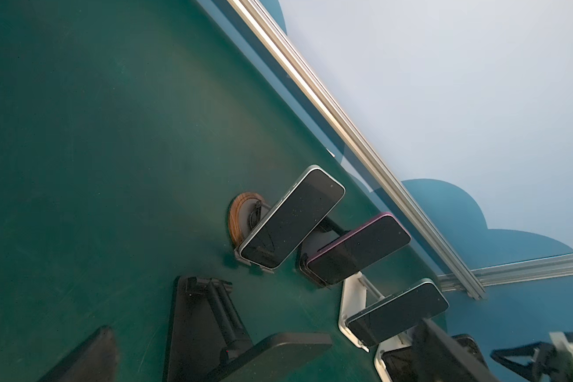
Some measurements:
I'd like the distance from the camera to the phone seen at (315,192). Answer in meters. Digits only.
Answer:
0.351
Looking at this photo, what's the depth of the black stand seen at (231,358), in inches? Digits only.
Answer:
9.0
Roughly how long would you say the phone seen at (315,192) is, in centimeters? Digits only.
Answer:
14.3
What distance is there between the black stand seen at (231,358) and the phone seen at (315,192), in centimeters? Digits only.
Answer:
18.3
